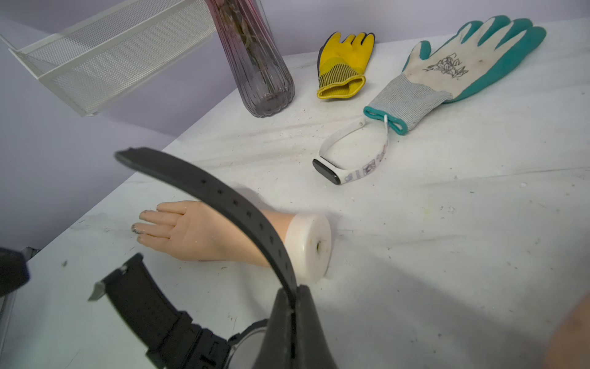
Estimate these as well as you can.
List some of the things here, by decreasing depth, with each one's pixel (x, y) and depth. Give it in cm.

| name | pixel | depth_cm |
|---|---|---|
| purple glass vase | [265, 85] | 36.1 |
| yellow glove | [341, 66] | 33.5 |
| white mesh shelf | [88, 64] | 29.4 |
| teal and white glove | [480, 54] | 25.1 |
| mannequin hand | [187, 230] | 22.9 |
| white fitness band | [337, 176] | 21.5 |

